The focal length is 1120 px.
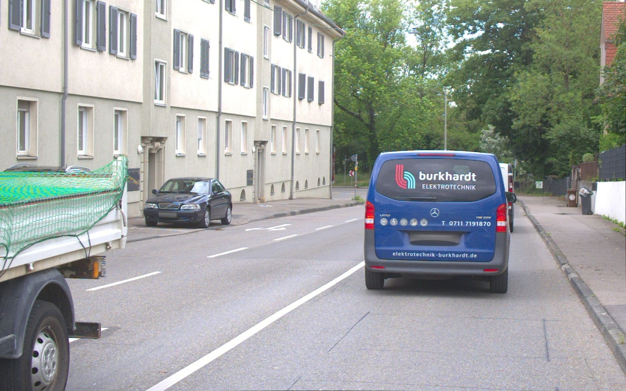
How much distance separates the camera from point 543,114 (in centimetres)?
6188

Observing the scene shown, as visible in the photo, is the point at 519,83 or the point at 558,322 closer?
the point at 558,322

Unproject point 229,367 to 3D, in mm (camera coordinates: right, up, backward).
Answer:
(-645, -1378, -8810)

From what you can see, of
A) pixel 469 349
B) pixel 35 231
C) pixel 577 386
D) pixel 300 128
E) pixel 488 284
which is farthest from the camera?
pixel 300 128

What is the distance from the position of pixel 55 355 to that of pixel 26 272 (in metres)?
0.67

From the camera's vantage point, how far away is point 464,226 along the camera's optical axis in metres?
13.5

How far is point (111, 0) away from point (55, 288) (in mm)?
25845

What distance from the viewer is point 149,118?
1401 inches

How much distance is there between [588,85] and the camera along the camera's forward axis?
64007mm

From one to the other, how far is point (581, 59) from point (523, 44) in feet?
53.4

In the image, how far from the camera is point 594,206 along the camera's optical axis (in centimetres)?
4467

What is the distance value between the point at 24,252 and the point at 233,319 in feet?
18.2

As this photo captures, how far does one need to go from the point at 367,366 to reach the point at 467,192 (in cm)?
486

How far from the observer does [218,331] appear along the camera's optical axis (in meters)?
10.7

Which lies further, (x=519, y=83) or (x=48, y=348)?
(x=519, y=83)

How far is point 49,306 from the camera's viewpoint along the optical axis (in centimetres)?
662

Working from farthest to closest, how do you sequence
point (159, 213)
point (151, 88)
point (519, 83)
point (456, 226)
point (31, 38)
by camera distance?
point (519, 83) → point (151, 88) → point (159, 213) → point (31, 38) → point (456, 226)

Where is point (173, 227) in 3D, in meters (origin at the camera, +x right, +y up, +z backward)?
(-3.70, -0.98, -30.17)

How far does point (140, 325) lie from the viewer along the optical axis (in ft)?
36.3

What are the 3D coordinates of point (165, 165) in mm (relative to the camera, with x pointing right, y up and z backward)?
(-4911, 874, -37673)

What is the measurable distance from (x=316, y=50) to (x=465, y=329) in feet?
178

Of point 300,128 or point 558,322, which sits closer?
point 558,322

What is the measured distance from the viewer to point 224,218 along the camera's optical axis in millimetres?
32379
